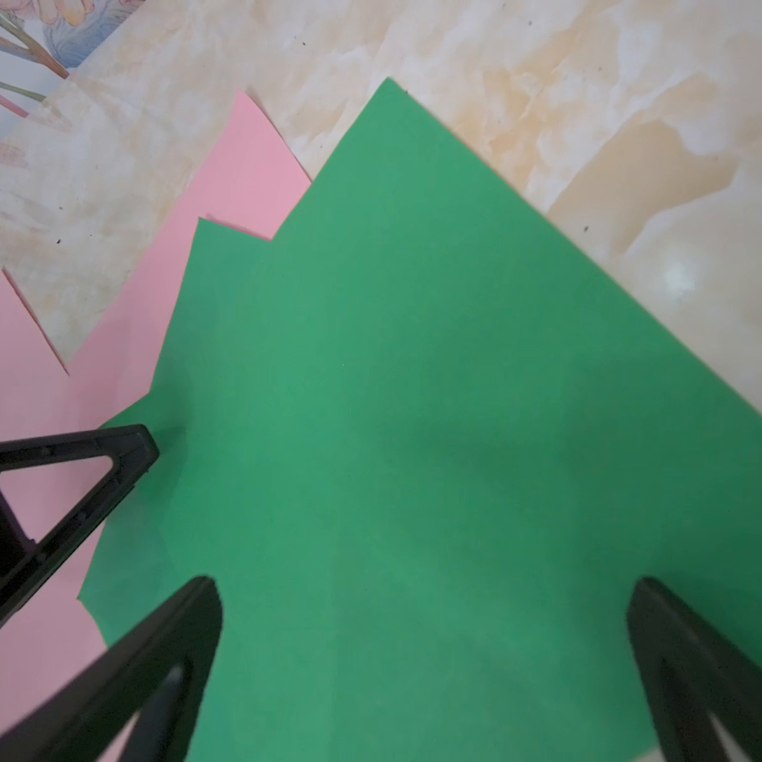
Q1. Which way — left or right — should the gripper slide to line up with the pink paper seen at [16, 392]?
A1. left

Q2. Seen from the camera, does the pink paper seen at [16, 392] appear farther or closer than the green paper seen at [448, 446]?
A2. farther

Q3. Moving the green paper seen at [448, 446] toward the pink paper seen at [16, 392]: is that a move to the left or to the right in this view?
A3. left

